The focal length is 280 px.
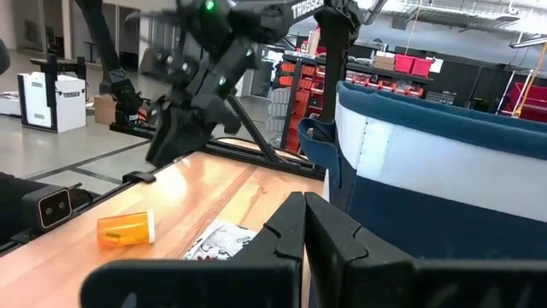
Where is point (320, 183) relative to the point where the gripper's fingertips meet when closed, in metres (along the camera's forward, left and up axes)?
(0.572, -0.098, -0.049)

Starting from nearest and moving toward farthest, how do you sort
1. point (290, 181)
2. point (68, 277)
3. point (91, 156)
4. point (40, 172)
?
point (68, 277) < point (290, 181) < point (40, 172) < point (91, 156)

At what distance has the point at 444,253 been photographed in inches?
5.37

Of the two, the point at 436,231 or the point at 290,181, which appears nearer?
the point at 436,231

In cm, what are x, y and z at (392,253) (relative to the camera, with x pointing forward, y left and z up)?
(6.1, -2.6, -2.2)

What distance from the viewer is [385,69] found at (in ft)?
7.08

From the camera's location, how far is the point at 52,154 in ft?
7.72

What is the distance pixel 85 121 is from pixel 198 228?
3488mm

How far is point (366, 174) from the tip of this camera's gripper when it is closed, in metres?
0.04

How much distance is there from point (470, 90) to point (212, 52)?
3.94 m

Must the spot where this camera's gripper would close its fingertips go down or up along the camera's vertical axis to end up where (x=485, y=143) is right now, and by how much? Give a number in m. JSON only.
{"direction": "up", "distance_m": 0.024}

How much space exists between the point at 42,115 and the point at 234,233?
10.740 feet

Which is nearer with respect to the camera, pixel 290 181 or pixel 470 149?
pixel 470 149

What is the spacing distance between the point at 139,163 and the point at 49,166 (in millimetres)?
639

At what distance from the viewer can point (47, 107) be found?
8.785 ft

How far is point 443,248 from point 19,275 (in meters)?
0.41

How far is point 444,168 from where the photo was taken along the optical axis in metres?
0.12

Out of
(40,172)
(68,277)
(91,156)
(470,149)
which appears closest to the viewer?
(470,149)

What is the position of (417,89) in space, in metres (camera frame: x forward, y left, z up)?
(2.132, -1.089, 0.506)

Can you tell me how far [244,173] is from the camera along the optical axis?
66.5cm

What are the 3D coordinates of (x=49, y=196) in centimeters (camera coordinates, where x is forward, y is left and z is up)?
(36.0, 29.4, -5.3)

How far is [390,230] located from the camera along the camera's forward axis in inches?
5.58

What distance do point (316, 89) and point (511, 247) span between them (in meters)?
2.34

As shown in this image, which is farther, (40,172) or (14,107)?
(14,107)

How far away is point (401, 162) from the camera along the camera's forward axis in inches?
5.02

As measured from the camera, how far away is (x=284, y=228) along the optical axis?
74mm

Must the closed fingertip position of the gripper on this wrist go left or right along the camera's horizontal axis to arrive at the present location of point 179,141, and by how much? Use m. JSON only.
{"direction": "left", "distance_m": 0.127}
